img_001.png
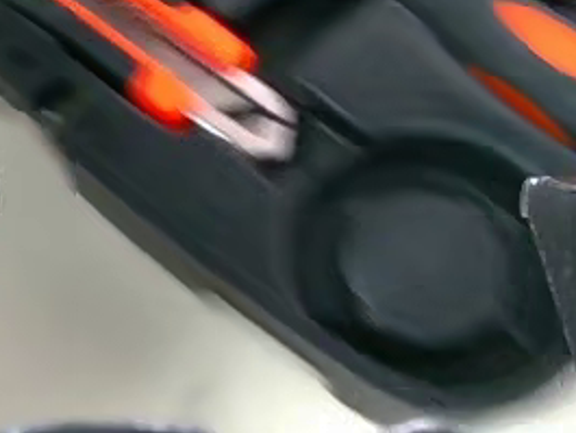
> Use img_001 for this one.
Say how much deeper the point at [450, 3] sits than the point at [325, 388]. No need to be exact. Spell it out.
Twenty-eight millimetres.
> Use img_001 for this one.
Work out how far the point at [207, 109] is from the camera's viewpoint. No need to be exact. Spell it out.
One hundred eighty-one millimetres.
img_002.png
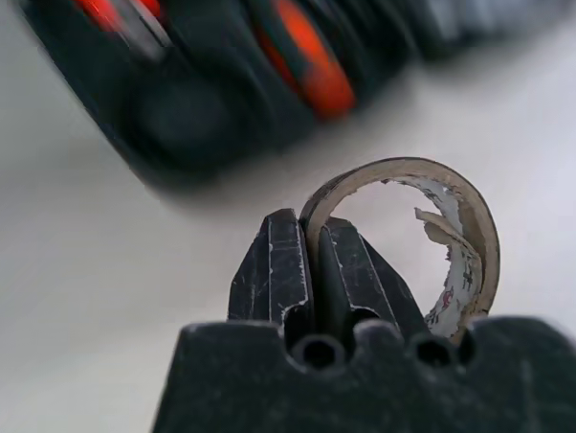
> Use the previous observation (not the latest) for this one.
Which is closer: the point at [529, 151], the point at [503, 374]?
The point at [503, 374].
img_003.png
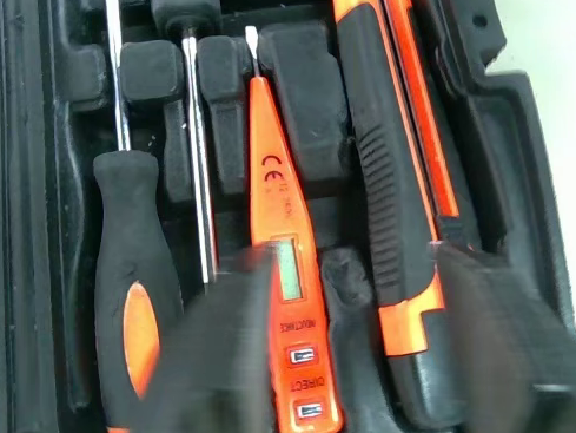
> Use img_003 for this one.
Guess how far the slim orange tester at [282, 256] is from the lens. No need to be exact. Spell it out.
One hundred twenty-four millimetres.
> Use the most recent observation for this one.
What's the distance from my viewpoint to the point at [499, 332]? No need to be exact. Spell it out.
Sixty-nine millimetres.
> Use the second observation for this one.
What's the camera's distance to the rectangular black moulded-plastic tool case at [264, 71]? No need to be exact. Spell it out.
One hundred sixty millimetres.
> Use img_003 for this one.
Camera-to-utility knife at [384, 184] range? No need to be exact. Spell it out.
One hundred twenty-five millimetres.
